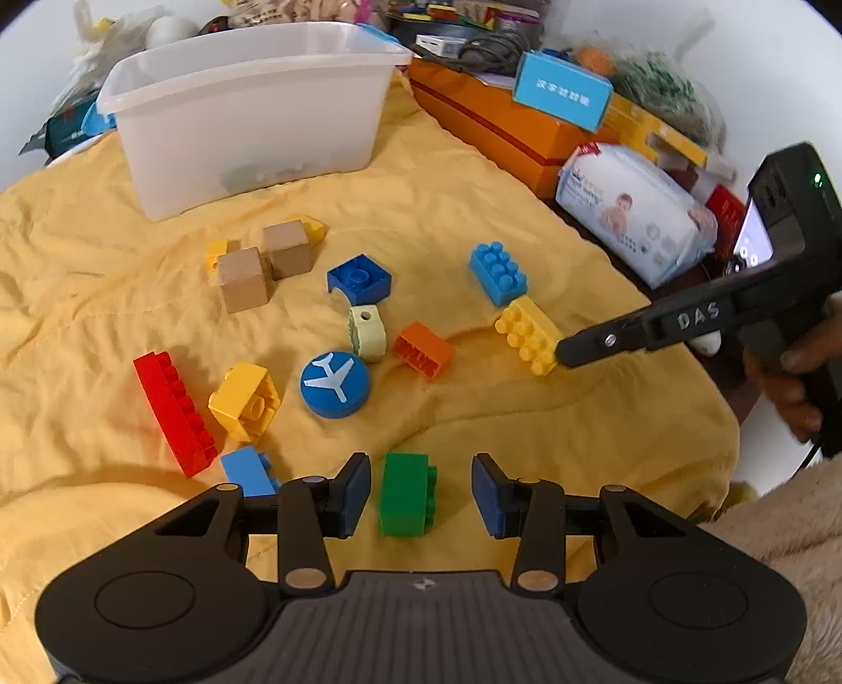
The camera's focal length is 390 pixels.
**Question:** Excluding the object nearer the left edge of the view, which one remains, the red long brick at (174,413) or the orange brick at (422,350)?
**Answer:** The orange brick

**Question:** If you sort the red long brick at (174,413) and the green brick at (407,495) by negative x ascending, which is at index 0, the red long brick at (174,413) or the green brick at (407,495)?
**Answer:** The green brick

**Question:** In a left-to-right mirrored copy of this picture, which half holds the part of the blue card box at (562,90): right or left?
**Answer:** Left

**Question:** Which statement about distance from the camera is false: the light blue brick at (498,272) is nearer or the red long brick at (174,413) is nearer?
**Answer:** The light blue brick is nearer

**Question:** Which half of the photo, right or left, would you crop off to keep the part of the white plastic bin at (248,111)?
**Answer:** Right

